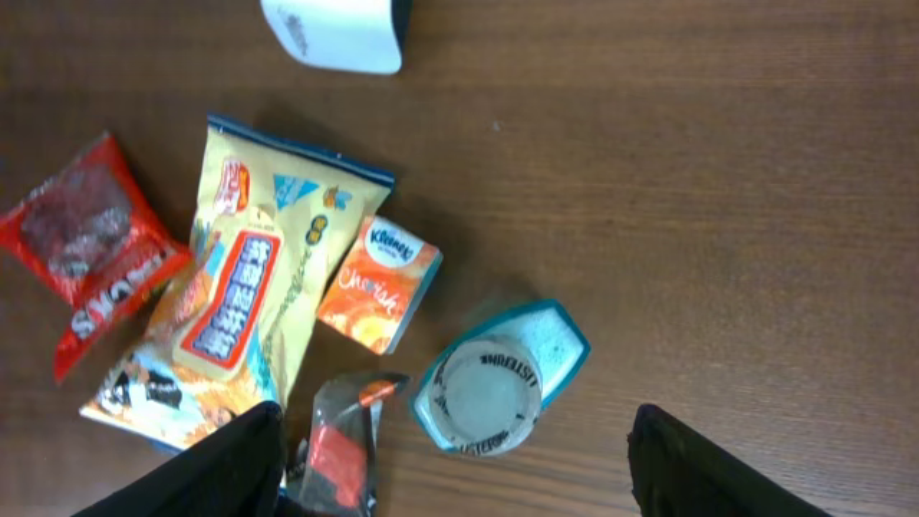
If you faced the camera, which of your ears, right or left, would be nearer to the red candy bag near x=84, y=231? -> right
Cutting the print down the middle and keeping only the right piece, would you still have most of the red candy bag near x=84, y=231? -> no
